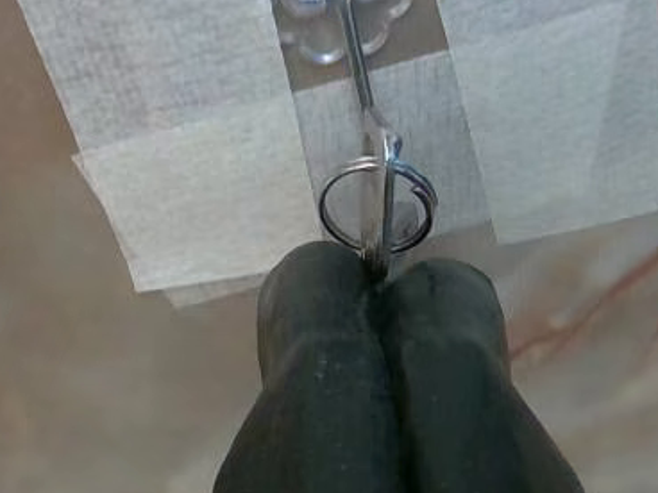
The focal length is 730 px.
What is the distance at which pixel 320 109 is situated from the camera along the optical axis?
0.364ft

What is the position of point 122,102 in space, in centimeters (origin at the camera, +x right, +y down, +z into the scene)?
(-3.0, -2.1, 10.6)

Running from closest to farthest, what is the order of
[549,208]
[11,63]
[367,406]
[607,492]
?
[367,406] < [11,63] < [549,208] < [607,492]

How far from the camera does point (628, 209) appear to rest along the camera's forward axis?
13.5 centimetres

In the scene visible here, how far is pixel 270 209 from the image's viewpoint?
119 mm

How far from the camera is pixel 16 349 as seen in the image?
127mm

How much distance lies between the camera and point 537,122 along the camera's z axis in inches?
4.69

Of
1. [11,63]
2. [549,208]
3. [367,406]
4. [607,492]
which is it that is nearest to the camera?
[367,406]

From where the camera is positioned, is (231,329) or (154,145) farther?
(231,329)

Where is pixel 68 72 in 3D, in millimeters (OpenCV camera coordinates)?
(-37, -24, 102)

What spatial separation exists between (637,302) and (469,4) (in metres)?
0.077

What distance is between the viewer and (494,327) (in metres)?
0.103

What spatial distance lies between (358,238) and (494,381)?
5.4cm

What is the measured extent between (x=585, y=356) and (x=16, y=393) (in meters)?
0.116

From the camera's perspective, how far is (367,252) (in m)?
0.118

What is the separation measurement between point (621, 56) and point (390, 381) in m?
0.072

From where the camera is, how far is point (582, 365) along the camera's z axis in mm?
158

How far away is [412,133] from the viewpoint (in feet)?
0.379

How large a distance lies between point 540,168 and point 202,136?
5.7 cm

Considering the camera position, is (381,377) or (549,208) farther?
(549,208)

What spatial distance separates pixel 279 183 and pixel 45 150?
0.117 ft

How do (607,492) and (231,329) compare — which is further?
(607,492)

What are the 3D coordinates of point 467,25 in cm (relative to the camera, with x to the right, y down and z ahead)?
(2.0, -3.2, 10.8)
